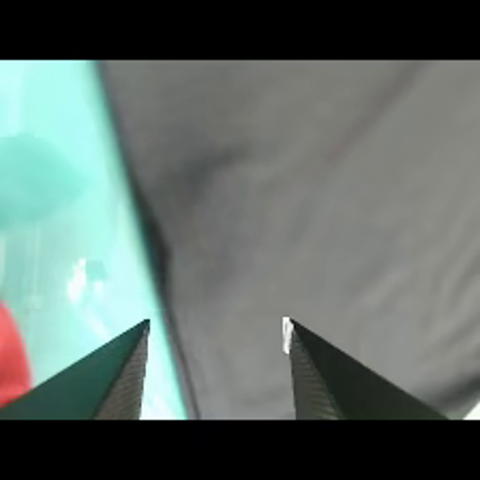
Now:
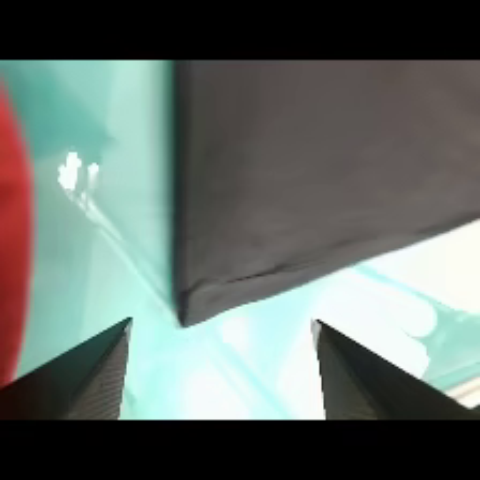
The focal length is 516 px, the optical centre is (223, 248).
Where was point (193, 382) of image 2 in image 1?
out of view
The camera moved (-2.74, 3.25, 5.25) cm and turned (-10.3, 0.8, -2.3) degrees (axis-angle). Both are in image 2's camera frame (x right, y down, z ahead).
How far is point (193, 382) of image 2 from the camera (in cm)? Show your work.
Same point in image 1: out of view, so can't triangulate
Depth ≈ 30.8 cm
